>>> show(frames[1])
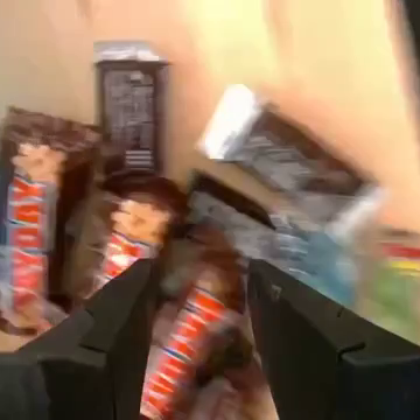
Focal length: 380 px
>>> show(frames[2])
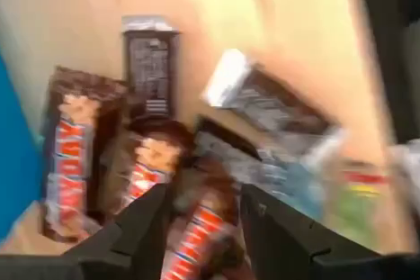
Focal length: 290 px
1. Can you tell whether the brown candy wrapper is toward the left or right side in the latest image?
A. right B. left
B.
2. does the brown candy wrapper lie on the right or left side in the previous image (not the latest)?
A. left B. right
A.
